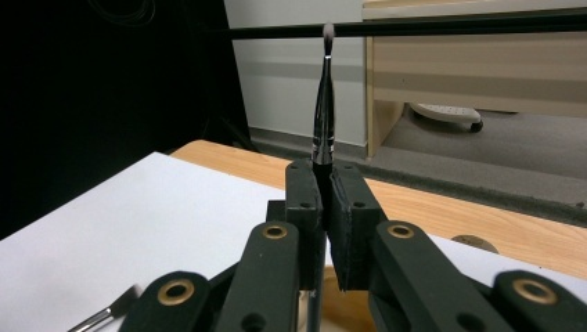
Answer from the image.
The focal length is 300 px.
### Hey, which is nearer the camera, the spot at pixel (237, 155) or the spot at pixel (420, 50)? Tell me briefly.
Should be the spot at pixel (237, 155).

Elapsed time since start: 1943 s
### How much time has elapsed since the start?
1943 seconds

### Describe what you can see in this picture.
A black two-fingered gripper is seen close up, with a slim upright item held between its fingertips. Below it is a table with a wooden edge and a large white sheet over much of its top. Behind the table are a dark area on the left, a pale wall, a grey floor and some wooden furniture.

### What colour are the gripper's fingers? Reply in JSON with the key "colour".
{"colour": "black"}

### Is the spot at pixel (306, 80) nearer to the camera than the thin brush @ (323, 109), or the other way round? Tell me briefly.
The nearer one is the thin brush @ (323, 109).

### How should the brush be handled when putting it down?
Keep a steady, gentle grip on the handle and lay it down slowly so the soft bristles don't get bent.

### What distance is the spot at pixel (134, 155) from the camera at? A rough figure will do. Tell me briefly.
The camera is 137 centimeters from the spot at pixel (134, 155).

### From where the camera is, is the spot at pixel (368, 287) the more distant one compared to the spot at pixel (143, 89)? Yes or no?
No.

